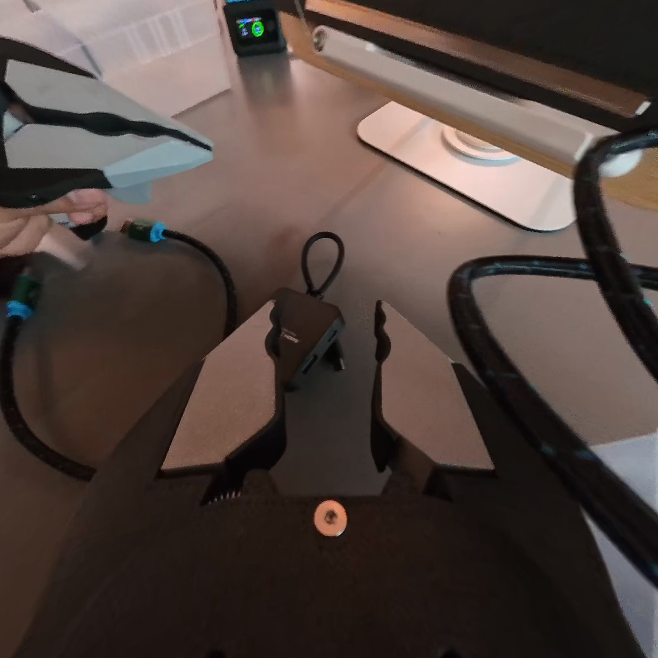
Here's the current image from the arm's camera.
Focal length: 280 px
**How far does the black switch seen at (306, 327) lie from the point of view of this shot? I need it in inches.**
6.8 inches

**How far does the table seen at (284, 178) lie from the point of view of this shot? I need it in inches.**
10.8 inches

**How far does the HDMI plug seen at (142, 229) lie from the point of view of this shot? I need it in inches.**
9.3 inches

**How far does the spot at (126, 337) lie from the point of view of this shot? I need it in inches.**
8.1 inches

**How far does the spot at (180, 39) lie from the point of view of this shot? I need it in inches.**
11.4 inches

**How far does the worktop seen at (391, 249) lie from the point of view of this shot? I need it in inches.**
9.0 inches

